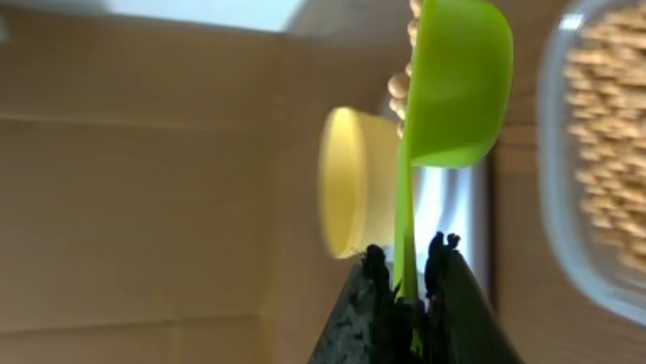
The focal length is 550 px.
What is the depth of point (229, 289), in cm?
111.4
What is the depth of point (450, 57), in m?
0.119
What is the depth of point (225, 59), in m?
1.161
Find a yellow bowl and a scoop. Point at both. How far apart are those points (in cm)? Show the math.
Yellow bowl: at (359, 140), depth: about 39.3 cm
Scoop: at (463, 49), depth: about 12.1 cm
Difference across the image: about 5.5 cm
Depth difference = 39.3 - 12.1 = 27.2 cm
Total distance = sqrt(difference across the image^2 + depth difference^2) = sqrt(5.5^2 + 27.2^2) = 27.8 cm
